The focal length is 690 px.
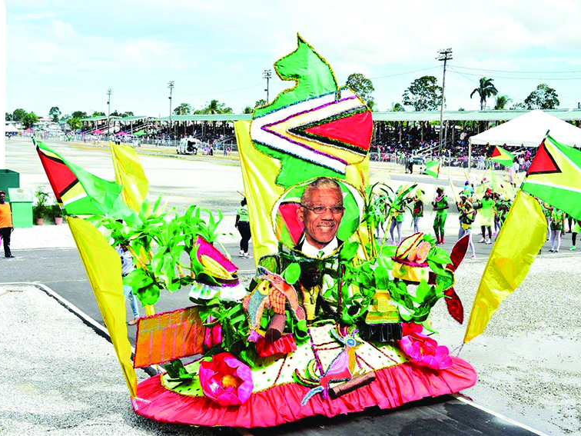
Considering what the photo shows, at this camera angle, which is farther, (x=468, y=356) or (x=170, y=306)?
(x=170, y=306)

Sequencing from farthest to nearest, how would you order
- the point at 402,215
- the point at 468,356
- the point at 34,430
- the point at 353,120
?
the point at 402,215
the point at 468,356
the point at 353,120
the point at 34,430

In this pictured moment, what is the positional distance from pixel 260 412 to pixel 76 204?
282cm

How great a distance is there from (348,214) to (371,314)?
119cm

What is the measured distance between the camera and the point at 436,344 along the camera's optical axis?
8.32m

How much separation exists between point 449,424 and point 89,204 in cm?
454

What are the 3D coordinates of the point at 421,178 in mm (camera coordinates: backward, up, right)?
(-48279, 2810, 9208)

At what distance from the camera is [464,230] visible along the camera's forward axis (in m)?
20.1

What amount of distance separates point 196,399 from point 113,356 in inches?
118

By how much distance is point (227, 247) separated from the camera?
1985 centimetres

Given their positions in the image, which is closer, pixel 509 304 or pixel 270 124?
pixel 270 124

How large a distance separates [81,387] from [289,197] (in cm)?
347

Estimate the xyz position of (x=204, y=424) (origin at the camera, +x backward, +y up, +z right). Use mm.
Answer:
(-6829, -2056, -863)

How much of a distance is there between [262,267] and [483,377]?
3.84 m

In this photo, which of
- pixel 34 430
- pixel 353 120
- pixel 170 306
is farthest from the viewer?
pixel 170 306

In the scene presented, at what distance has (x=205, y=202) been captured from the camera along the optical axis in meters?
30.0

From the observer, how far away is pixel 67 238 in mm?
20602

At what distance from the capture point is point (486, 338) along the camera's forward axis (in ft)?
37.4

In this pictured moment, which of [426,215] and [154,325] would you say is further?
[426,215]

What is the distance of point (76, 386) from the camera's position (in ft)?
27.6

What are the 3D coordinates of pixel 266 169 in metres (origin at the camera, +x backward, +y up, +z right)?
(-8.23, 0.58, -0.29)

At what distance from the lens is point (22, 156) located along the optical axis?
198 ft

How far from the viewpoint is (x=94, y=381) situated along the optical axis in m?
8.62
